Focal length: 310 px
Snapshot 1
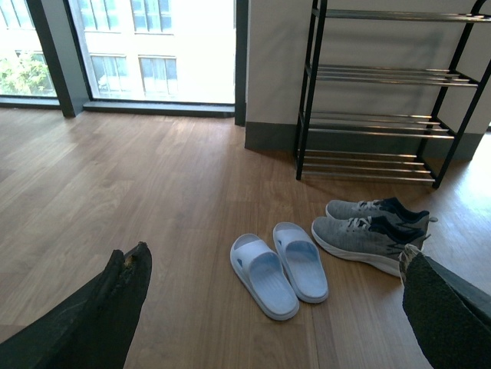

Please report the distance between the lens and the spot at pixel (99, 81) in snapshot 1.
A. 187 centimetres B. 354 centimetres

A.

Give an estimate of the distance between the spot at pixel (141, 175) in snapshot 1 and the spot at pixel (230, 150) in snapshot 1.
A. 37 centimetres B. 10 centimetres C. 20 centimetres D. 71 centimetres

A.

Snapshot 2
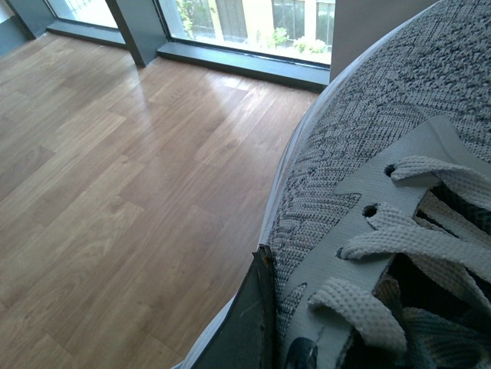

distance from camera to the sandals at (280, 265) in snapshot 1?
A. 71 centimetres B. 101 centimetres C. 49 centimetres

A.

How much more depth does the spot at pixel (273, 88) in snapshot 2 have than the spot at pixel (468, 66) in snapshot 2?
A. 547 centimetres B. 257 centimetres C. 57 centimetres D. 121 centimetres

D.

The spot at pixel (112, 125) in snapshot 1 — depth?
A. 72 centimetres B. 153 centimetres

B.

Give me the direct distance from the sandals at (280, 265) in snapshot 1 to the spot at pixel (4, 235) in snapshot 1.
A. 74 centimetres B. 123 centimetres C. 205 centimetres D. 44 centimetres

A.

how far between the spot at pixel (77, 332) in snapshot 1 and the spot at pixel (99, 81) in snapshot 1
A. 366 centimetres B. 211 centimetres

B.

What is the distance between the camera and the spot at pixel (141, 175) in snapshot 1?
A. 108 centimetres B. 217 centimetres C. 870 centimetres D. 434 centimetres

A.

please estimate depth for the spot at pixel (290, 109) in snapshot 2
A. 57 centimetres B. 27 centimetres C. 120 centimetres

C.

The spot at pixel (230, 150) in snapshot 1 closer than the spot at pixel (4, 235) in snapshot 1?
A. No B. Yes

A.

